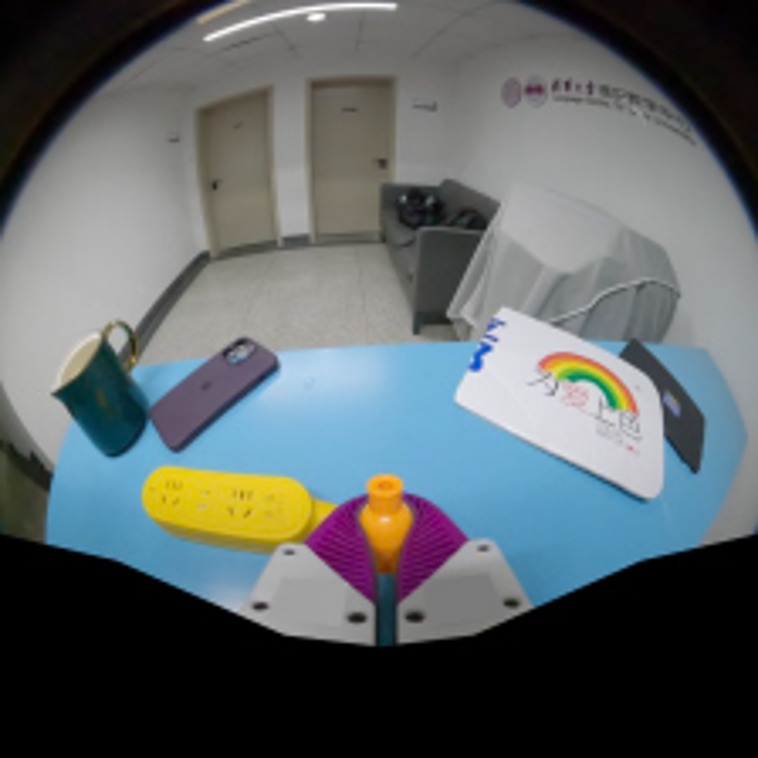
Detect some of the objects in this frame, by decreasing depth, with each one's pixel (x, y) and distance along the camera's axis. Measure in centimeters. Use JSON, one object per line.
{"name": "black bag", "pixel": [417, 208], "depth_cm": 215.6}
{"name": "black bag", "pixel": [468, 218], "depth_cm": 175.8}
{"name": "gray sofa", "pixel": [431, 265], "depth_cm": 151.0}
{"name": "white covered furniture", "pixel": [556, 258], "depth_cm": 59.8}
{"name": "purple smartphone", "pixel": [238, 367], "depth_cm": 31.3}
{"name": "white rainbow print bag", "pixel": [570, 397], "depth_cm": 29.3}
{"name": "yellow power strip", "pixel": [255, 512], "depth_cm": 18.1}

